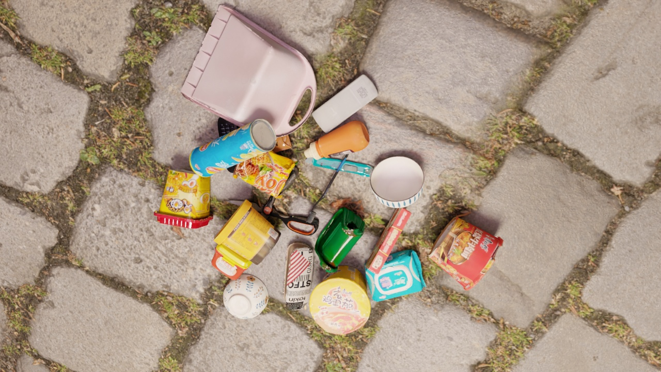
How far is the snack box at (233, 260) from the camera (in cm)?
113.6
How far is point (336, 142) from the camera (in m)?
1.014
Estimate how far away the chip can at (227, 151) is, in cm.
101.3
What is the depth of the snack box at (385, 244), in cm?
104.9
